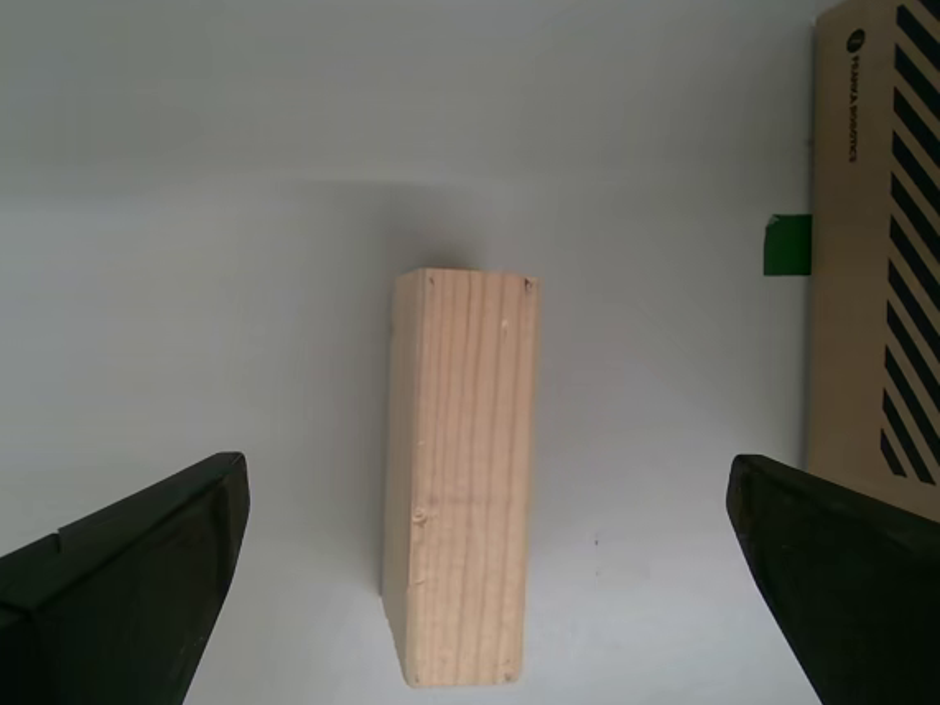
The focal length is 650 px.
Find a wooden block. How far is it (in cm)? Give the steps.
Location: (463, 323)
Edge pixels: (451, 684), (467, 271)
Size in the image = √((467 - 451)² + (684 - 271)²) = 413 px
True size ≈ 12.2 cm
Depth = focal length · true size / size in the image = 650 · 12.2 / 413 = 19.2 cm
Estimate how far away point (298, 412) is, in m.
0.241
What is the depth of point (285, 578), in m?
0.246
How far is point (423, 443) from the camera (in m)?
0.187
